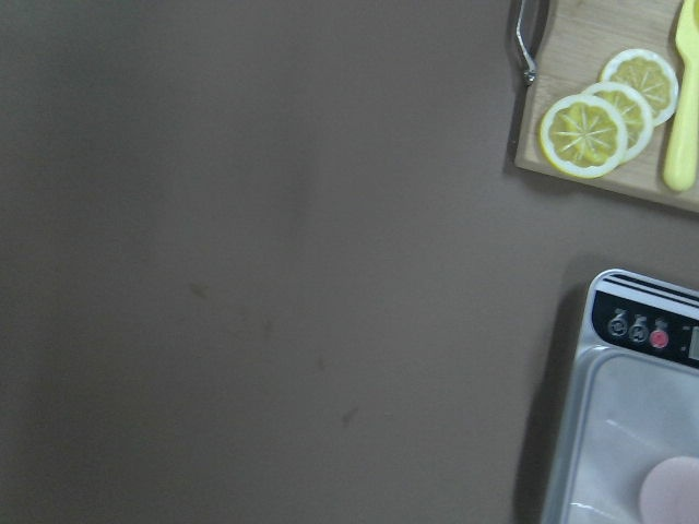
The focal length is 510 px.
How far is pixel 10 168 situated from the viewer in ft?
1.122

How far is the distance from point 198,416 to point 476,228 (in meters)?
0.228

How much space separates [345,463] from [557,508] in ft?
0.437

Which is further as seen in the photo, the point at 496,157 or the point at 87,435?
the point at 496,157

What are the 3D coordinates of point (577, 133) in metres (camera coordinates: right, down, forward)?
(0.155, -0.089, 0.346)

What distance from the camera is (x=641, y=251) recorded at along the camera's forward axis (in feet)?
1.198

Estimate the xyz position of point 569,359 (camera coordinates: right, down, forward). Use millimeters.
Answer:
(152, 66, 352)

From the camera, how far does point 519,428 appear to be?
0.346m

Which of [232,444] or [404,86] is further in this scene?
[404,86]

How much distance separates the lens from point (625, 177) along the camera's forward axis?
0.352 m

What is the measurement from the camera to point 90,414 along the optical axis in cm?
33.0

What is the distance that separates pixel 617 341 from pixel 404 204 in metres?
0.168

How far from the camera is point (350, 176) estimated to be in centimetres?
35.7

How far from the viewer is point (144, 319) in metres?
0.338

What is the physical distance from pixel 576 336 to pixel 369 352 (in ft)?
0.450

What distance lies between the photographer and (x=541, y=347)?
353mm

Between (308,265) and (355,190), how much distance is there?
62mm

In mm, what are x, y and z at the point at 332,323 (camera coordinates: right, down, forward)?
(-12, 40, 346)

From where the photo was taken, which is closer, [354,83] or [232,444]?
[232,444]

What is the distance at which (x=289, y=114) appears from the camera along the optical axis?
1.178 ft

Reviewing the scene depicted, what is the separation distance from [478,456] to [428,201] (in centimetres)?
17.8
